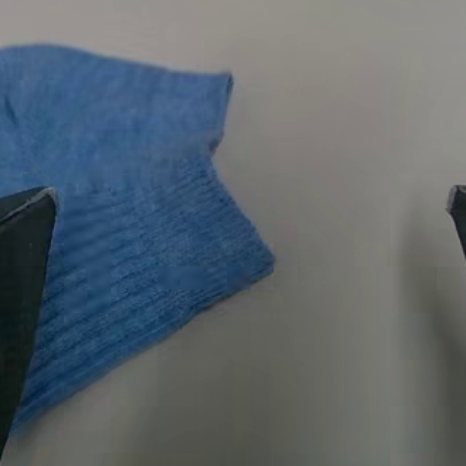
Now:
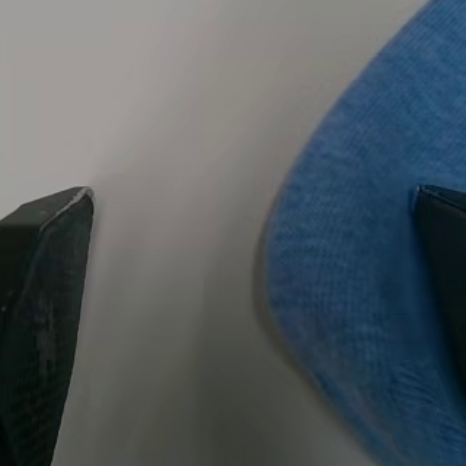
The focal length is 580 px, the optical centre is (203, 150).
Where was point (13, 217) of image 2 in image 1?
on the gripper
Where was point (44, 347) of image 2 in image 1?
on the gripper
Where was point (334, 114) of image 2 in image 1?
moved
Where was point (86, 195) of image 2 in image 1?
on the gripper
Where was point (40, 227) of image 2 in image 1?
on the gripper
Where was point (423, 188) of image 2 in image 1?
on the gripper
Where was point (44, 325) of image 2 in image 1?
on the gripper
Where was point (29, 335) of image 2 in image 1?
on the gripper
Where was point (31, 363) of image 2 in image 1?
on the gripper
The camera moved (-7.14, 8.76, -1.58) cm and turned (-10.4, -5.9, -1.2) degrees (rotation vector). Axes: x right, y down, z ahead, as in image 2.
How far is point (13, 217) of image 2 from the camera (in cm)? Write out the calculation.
Same point in image 1: it moves with the camera, so can't triangulate
Depth by eye ≈ 8.5 cm
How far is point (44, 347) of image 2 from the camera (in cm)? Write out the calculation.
Same point in image 1: it moves with the camera, so can't triangulate
Depth by eye ≈ 7.3 cm
